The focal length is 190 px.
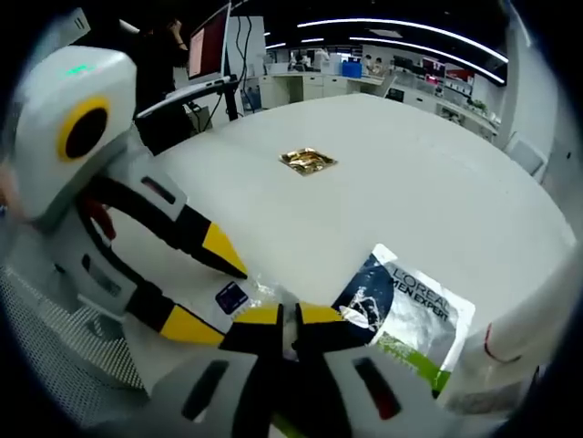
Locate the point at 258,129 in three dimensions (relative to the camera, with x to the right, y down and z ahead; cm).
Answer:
(-7.3, -20.3, 40.3)

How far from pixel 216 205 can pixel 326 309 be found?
174mm

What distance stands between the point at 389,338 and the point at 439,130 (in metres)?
0.651

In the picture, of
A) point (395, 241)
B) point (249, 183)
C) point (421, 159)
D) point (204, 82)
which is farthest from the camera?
point (204, 82)

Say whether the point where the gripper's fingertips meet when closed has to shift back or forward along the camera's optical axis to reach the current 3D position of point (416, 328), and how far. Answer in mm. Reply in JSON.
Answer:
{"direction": "back", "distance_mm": 30}

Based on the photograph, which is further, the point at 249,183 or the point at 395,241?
the point at 249,183

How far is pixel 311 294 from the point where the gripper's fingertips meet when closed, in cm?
0.7

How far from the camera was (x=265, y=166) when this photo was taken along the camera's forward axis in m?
0.270

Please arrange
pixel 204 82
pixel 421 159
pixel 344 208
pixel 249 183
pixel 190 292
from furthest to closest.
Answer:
1. pixel 204 82
2. pixel 421 159
3. pixel 249 183
4. pixel 344 208
5. pixel 190 292

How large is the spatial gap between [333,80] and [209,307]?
2755 millimetres

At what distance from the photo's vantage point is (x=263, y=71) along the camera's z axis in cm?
296.3

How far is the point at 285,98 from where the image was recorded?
126.33 inches

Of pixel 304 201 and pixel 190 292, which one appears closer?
pixel 190 292

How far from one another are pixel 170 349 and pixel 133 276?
0.238 ft

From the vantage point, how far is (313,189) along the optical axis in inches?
8.78

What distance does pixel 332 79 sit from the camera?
2.026 meters

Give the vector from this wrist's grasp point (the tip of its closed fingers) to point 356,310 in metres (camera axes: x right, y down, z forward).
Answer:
(0.035, 0.010, -0.011)

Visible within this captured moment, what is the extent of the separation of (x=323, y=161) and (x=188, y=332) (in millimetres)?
259

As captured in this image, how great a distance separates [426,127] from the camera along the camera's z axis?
0.437 m

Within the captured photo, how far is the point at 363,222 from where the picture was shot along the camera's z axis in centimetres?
18.0

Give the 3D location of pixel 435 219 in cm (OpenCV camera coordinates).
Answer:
(16.8, 0.2, 17.4)

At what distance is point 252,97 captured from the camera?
3291mm

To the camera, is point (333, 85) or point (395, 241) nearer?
point (395, 241)

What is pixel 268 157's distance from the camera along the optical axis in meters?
0.290

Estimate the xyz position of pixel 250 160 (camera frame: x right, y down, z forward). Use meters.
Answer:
(-0.063, -0.091, 0.289)

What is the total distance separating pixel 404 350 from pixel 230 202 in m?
0.223

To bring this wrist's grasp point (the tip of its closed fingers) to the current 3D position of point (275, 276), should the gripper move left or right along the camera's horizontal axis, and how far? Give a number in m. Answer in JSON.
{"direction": "left", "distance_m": 0.023}
